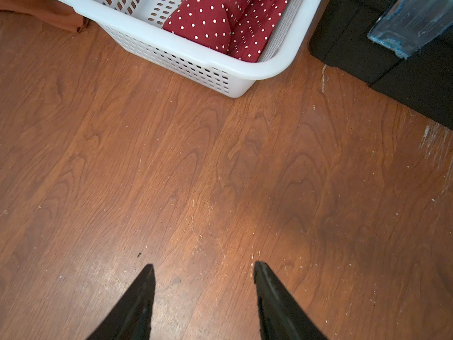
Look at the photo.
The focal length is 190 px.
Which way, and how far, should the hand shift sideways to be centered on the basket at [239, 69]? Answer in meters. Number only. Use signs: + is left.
-0.022
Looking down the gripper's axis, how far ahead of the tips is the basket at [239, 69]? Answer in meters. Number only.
0.114
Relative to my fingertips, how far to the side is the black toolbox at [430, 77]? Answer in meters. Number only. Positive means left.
-0.231
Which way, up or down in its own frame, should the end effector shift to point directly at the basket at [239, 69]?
up
